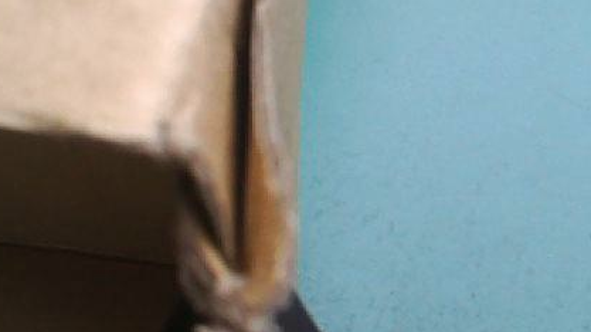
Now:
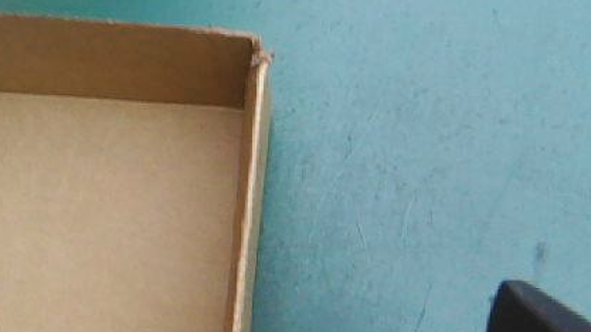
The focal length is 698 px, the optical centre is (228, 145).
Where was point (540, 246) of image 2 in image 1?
out of view
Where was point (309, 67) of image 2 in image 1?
[328, 271]
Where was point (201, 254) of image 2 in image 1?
out of view
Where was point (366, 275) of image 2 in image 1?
out of view
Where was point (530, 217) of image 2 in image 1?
out of view
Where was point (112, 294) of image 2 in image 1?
out of view
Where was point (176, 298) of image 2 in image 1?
out of view
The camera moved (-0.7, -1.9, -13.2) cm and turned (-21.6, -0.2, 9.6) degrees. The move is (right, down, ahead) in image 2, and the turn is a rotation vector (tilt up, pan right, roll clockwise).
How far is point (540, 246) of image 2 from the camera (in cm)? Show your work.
Match in image 1: out of view, so can't triangulate
Depth ≈ 38.3 cm
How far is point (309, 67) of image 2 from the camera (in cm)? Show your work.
Match in image 1: (328, 271)
Lens distortion: small
Corrected for the turn = (328, 271) rotated by (21.6, 0.2, -9.6) degrees = (329, -13)
Shift in y = -13 - 67 = -80 px
Pixels from centre = -13 - 145 = -158 px
Depth = (focal length · move down - pixels from centre · move ahead) / shift = (698 · (-1.9) - (-158) · (-13.2)) / (-80) = (-1326.2 - 2085.6) / (-80) = -3411.8 / (-80) = 42.6 cm
